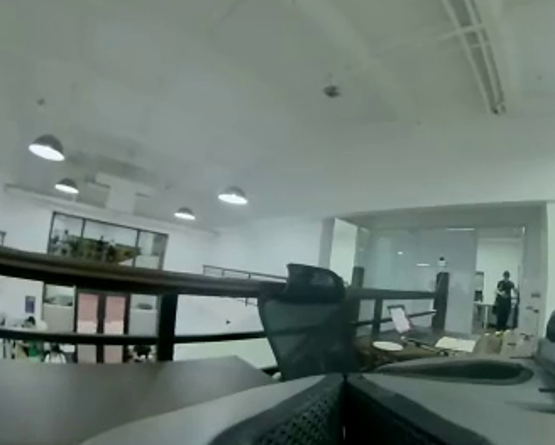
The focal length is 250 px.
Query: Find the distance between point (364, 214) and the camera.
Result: Close to 367.6 cm.
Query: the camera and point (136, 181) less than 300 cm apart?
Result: No
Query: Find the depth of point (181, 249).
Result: It's roughly 608.4 cm from the lens.
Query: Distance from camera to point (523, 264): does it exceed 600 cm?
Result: No
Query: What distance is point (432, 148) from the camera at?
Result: 301.8 cm.
